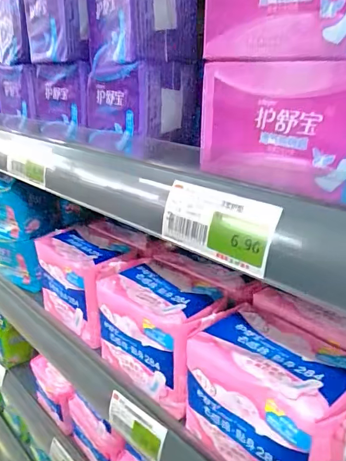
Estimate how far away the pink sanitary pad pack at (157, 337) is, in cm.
42.1
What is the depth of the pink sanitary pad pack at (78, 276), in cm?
50.8
